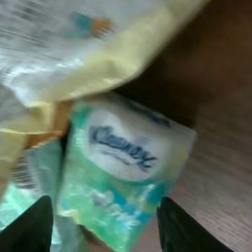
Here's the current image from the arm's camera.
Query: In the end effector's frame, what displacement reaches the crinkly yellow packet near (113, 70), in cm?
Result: Right by 0 cm / up by 5 cm / forward by 1 cm
